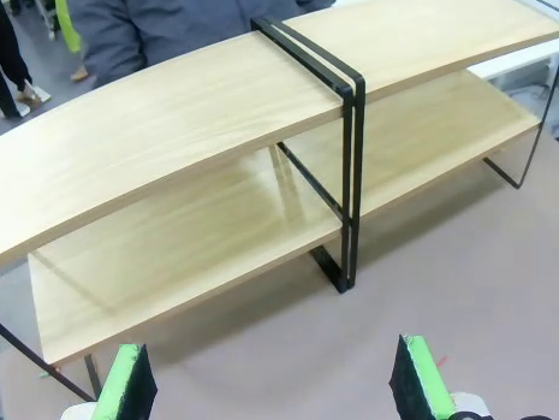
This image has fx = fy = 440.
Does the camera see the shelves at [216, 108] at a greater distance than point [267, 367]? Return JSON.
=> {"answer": false}
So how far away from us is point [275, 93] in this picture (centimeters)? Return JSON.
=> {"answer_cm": 42.1}
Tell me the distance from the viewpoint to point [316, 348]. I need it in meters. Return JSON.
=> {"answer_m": 0.593}
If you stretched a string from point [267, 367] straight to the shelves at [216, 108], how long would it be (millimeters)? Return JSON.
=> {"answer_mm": 360}
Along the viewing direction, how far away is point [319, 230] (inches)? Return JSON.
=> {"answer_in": 20.9}
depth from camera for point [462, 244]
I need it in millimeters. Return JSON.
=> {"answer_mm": 681}
